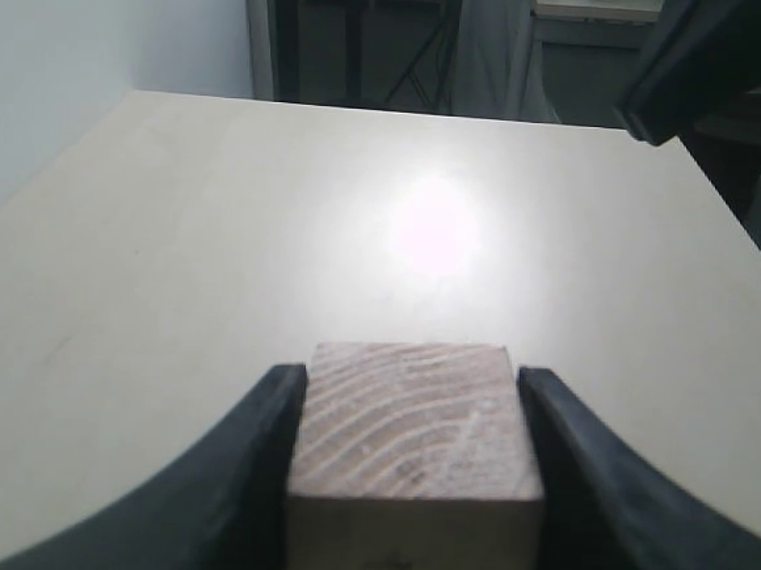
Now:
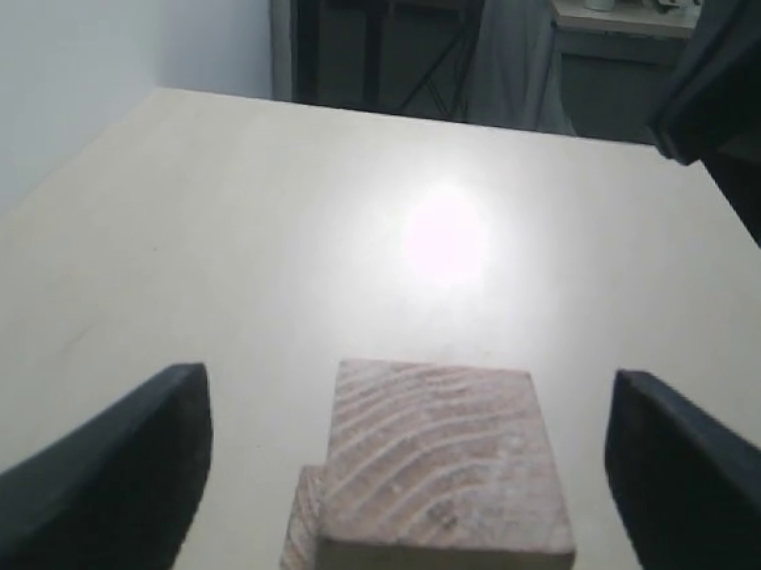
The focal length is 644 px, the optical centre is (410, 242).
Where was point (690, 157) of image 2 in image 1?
[661, 138]
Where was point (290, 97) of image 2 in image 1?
[272, 96]
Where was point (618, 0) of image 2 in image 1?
out of view
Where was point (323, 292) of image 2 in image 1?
[311, 289]
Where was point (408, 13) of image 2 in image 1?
[388, 7]
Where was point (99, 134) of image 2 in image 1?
[79, 140]
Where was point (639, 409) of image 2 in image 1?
on the gripper
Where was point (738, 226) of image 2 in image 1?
[720, 205]
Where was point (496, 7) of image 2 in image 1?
out of view
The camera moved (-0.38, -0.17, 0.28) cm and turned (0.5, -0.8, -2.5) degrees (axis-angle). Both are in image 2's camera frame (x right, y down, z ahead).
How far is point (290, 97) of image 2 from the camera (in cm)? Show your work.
In image 1: (272, 96)
Lens distortion: small
With the camera's turn undone = (272, 96) rotated by (-0.5, 0.8, 2.5) degrees = (288, 97)
Shift in x = 288 - 290 = -2 px, too small to triangulate
Depth by eye ≈ 135.3 cm
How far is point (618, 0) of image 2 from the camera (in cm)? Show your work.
In image 1: out of view, so can't triangulate
Depth by eye ≈ 159.3 cm
